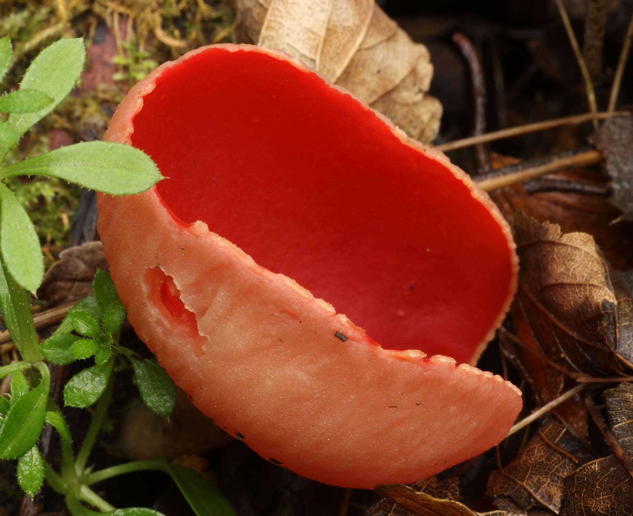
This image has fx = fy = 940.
Query: Tell me the distance between the camera and the dry brown leaf @ (540, 468).
Result: 7.8 cm
